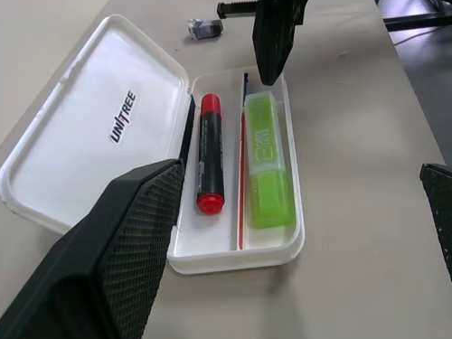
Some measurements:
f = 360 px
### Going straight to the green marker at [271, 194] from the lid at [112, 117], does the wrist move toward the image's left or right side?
Right

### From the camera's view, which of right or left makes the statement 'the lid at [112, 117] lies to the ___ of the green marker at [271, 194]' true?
Left

